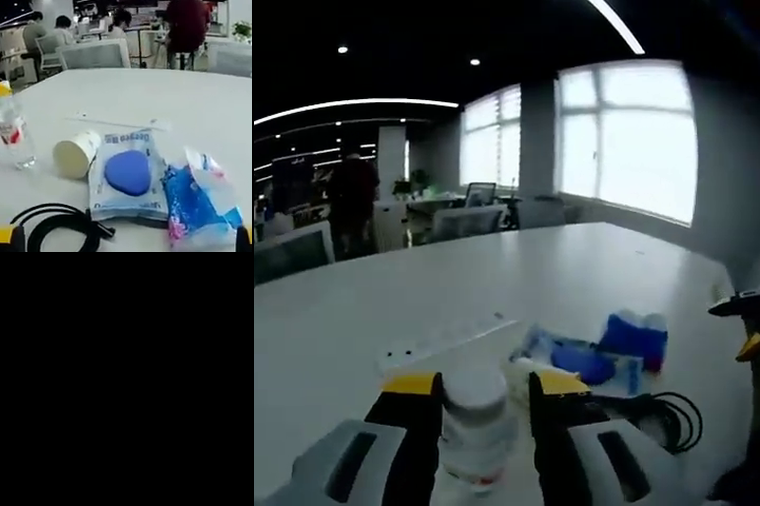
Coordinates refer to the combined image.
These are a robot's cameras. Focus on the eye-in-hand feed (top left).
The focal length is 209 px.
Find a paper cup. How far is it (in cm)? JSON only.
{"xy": [73, 154], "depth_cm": 34.5}
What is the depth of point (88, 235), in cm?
24.8
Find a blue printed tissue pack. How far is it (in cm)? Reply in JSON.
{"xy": [198, 208], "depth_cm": 23.4}
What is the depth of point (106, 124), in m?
0.542
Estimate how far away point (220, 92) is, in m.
0.708
